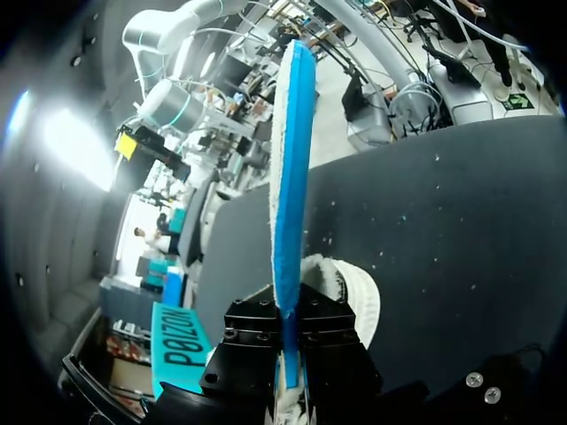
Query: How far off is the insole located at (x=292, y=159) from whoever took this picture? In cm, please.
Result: 5.8
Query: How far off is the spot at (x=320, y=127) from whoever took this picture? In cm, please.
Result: 171.7
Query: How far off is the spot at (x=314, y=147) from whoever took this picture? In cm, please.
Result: 167.0
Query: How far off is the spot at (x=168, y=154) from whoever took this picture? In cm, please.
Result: 25.7
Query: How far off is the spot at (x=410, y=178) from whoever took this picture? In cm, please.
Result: 14.2
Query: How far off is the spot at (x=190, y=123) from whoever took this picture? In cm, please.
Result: 41.3
